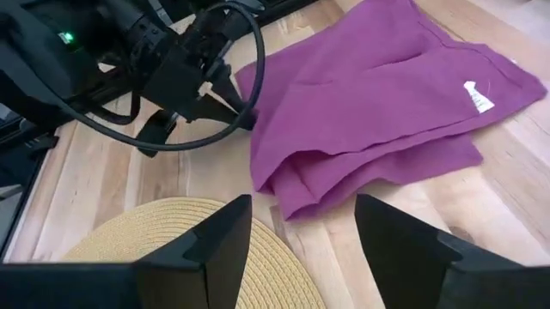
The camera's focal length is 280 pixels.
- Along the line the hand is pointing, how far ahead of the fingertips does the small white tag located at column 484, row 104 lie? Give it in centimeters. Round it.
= 16
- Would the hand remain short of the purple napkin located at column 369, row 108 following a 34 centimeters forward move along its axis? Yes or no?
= no
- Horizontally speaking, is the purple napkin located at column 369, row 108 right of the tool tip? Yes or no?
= yes
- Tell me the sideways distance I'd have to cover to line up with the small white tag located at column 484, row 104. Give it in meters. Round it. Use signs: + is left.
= -0.18
